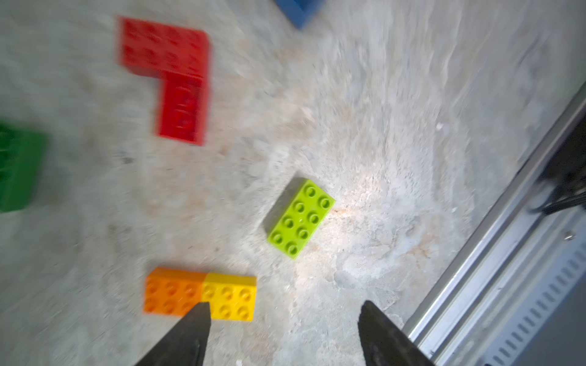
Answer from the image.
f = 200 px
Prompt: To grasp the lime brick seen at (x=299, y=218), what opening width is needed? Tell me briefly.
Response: I'd estimate 35 millimeters.

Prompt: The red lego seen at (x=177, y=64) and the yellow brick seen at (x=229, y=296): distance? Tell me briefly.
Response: 183 millimeters

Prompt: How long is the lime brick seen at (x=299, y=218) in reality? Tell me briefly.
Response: Approximately 66 millimeters.

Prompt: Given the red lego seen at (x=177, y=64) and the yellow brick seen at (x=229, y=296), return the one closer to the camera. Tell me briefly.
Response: The red lego, it seems.

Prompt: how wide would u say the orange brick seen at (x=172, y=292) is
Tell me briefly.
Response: Probably around 47 millimeters.

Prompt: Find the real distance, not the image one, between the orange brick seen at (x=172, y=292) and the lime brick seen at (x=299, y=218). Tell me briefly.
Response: The distance is about 125 millimeters.

